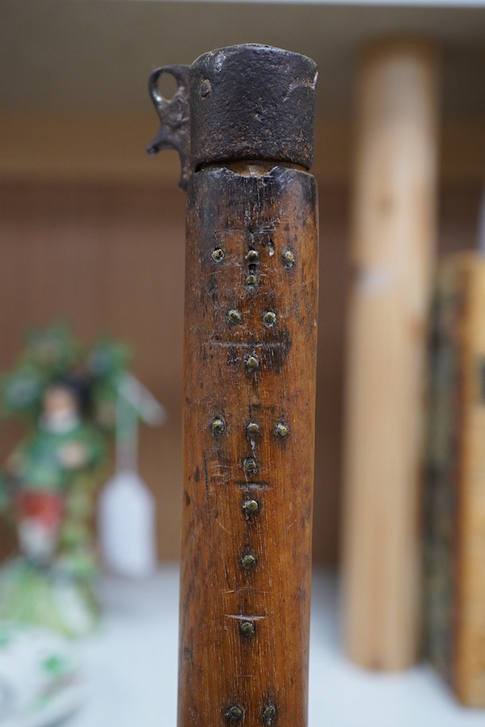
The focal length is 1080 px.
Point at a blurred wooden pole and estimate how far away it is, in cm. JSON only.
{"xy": [386, 351], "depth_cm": 40.6}
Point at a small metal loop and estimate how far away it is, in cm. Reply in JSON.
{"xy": [172, 117], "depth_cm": 25.8}
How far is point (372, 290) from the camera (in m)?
0.408
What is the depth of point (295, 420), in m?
0.243
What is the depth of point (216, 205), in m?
0.240
